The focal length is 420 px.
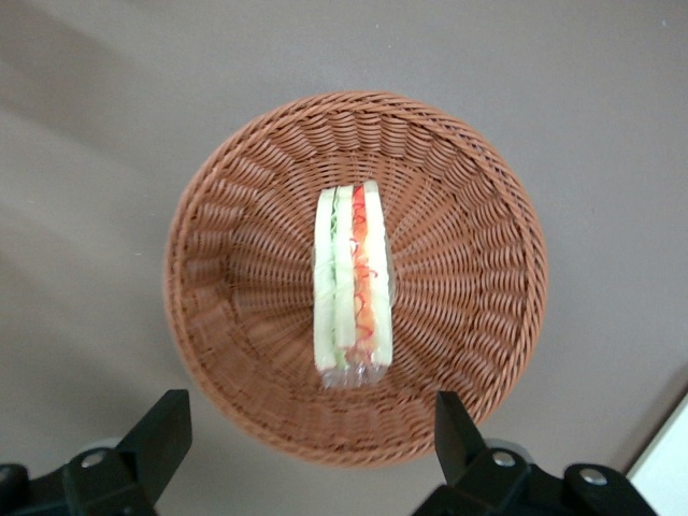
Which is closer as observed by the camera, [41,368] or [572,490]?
[572,490]

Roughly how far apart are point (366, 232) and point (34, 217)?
0.986 feet

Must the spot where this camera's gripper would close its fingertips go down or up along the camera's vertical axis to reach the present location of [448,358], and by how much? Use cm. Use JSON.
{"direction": "down", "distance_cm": 3.0}

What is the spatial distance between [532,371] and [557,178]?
0.567 ft

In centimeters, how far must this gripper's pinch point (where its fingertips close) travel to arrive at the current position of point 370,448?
20.2

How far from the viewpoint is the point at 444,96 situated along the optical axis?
0.35 meters

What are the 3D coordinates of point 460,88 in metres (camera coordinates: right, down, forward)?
(0.095, -0.147, 0.348)

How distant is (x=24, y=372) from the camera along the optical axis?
0.39m

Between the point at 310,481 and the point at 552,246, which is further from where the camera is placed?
the point at 310,481

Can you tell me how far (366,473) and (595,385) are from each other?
8.96 inches

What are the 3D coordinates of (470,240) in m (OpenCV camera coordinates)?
(0.104, -0.020, 0.352)

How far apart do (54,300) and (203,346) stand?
0.521 ft

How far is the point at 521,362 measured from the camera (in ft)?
1.04

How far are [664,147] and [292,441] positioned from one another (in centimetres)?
39.7

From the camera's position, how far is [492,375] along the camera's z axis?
12.87 inches

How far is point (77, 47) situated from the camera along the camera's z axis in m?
0.35

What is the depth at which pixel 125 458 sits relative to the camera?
0.11m

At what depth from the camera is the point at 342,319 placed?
25.6 cm

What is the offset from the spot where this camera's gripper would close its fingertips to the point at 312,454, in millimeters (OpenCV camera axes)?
(-16, 102, 173)

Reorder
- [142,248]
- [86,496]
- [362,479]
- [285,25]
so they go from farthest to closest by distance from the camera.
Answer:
[362,479]
[142,248]
[285,25]
[86,496]

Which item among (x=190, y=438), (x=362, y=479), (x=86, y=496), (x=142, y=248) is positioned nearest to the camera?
(x=86, y=496)

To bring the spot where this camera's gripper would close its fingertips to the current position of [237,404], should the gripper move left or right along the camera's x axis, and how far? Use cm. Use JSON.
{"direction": "left", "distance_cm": 7.7}

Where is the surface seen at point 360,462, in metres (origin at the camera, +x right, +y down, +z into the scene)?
(0.011, 0.160, 0.334)

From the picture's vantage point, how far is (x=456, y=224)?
1.140ft

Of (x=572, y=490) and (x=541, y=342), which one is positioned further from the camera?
(x=541, y=342)

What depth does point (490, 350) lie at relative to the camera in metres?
0.34

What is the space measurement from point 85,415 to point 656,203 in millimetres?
550
